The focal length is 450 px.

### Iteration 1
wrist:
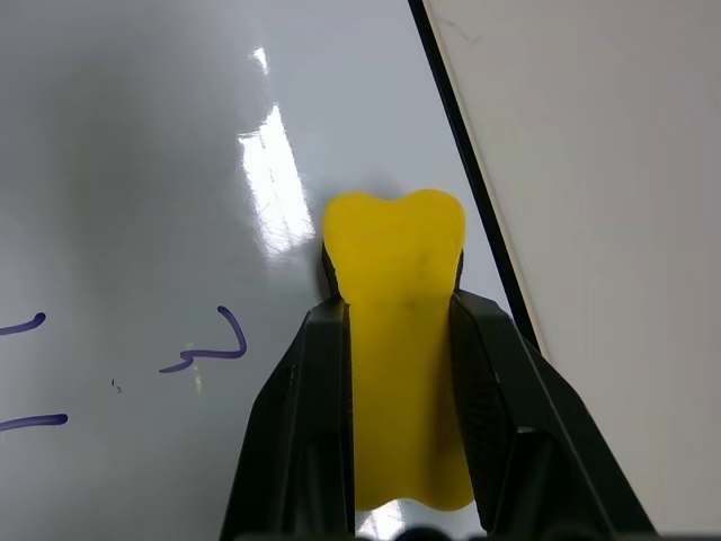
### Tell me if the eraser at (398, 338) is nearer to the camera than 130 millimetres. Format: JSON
{"estimate": true}

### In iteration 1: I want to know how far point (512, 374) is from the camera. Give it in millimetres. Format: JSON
{"estimate_mm": 68}


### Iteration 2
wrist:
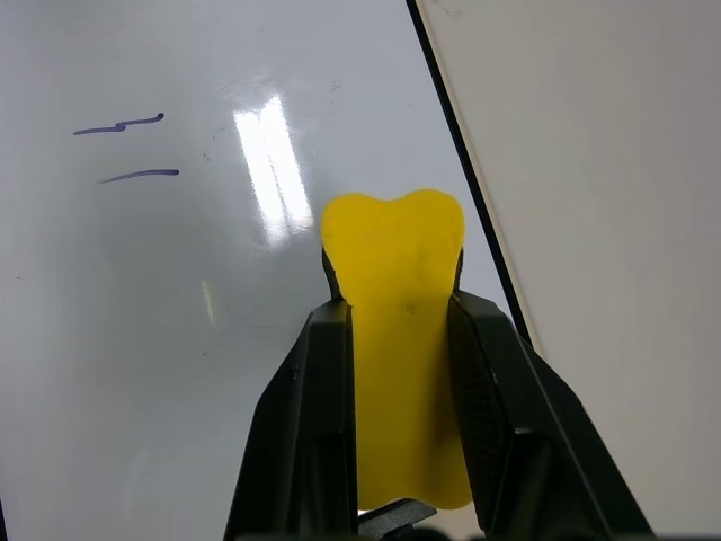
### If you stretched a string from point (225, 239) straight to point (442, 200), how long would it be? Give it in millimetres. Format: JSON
{"estimate_mm": 101}

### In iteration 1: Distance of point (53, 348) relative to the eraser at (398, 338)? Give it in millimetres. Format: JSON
{"estimate_mm": 82}

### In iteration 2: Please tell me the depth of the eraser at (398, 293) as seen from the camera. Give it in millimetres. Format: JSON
{"estimate_mm": 95}


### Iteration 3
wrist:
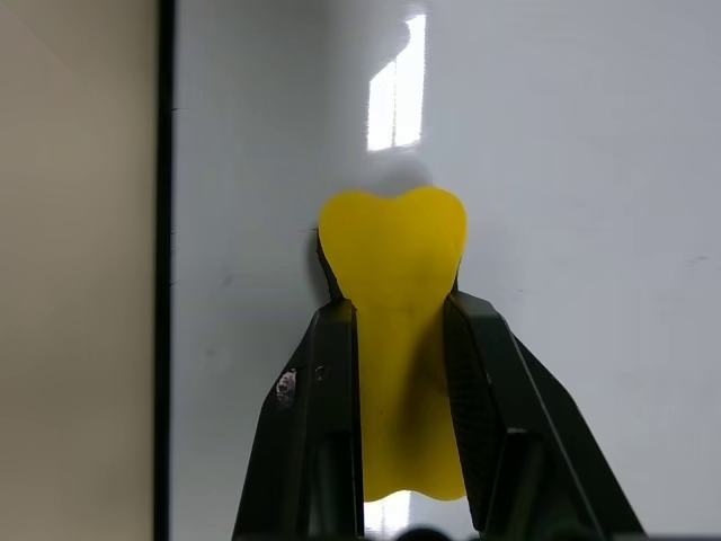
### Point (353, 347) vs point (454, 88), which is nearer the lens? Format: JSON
{"estimate": "point (353, 347)"}

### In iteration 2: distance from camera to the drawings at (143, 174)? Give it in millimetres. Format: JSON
{"estimate_mm": 174}

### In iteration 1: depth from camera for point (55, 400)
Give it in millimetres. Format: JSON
{"estimate_mm": 103}


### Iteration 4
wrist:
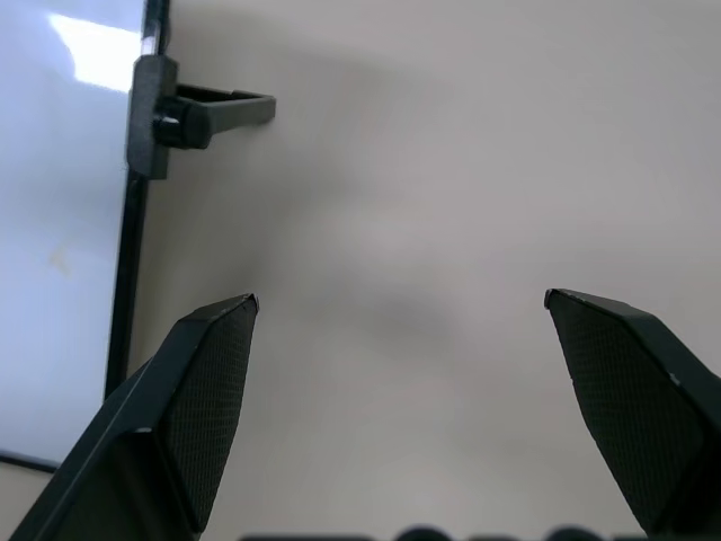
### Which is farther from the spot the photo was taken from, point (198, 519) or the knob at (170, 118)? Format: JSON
{"estimate": "knob at (170, 118)"}

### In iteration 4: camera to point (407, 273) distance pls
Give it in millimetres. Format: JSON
{"estimate_mm": 178}

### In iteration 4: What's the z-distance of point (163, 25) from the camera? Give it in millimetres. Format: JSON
{"estimate_mm": 121}

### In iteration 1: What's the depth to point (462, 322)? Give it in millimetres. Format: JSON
{"estimate_mm": 85}

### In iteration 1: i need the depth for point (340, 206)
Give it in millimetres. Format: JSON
{"estimate_mm": 102}

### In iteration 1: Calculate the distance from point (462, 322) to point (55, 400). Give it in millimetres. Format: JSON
{"estimate_mm": 95}

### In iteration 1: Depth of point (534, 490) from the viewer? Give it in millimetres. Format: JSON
{"estimate_mm": 63}

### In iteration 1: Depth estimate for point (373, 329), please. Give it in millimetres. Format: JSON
{"estimate_mm": 93}

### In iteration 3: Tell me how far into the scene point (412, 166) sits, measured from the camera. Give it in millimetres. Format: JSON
{"estimate_mm": 111}

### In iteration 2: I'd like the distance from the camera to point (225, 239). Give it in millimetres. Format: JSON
{"estimate_mm": 176}

